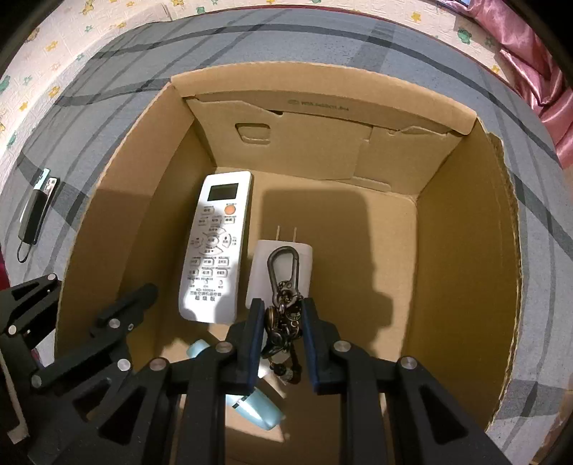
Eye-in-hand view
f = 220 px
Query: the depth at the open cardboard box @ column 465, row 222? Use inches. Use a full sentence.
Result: The camera is separated from the open cardboard box @ column 465, row 222 by 4.0 inches.
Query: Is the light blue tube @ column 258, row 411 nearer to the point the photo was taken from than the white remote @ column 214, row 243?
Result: Yes
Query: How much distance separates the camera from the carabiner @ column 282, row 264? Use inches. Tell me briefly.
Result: The depth of the carabiner @ column 282, row 264 is 5.8 inches.
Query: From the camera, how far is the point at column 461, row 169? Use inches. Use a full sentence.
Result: Measured from the camera, the point at column 461, row 169 is 4.2 inches away.
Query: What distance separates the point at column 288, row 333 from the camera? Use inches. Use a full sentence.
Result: From where the picture was taken, the point at column 288, row 333 is about 4.5 inches away.
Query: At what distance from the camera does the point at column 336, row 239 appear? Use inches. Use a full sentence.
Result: The point at column 336, row 239 is at a depth of 7.0 inches.
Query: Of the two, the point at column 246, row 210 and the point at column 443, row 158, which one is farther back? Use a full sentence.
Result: Of the point at column 246, row 210 and the point at column 443, row 158, the more distant from the viewpoint is the point at column 246, row 210.
